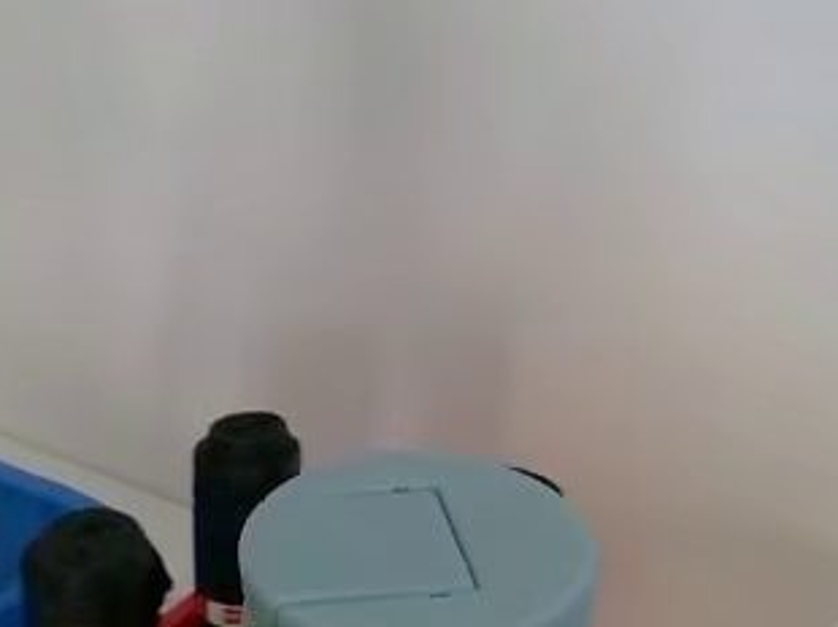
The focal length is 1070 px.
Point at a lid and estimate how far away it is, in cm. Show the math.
Location: (420, 587)
Edges: (247, 614), (590, 614)
Apparent size = 590 - 247 = 343 px
True size: about 4.4 cm
Distance from the camera = focal length * true size / apparent size = 1070 * 4.4 / 343 = 13.7 cm
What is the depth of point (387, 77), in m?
0.48
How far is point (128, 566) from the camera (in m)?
0.30
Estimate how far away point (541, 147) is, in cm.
45.9
